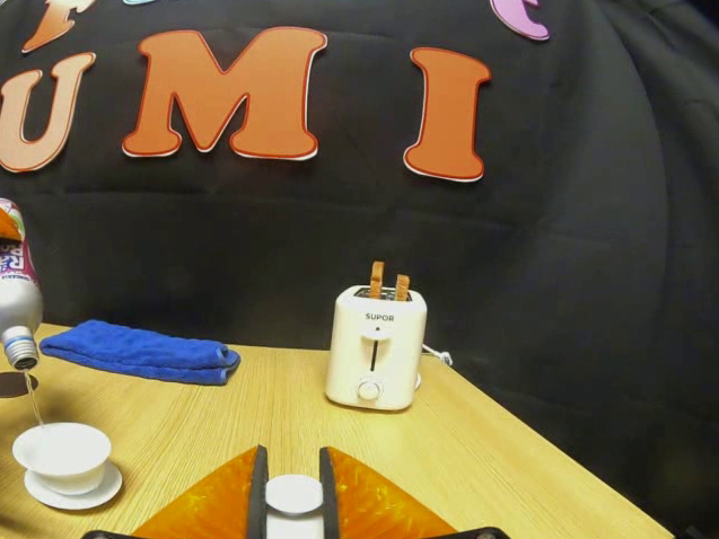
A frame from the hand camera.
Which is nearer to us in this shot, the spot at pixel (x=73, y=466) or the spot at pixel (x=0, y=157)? The spot at pixel (x=73, y=466)
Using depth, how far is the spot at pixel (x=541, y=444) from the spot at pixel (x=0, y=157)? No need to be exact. 116 cm
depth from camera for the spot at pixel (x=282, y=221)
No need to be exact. 62 cm
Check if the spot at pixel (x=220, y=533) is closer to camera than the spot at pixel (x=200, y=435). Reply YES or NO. YES
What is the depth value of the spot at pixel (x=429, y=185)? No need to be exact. 63 cm
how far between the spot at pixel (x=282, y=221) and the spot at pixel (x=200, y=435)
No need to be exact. 43 cm
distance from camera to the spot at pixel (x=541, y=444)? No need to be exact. 35 cm
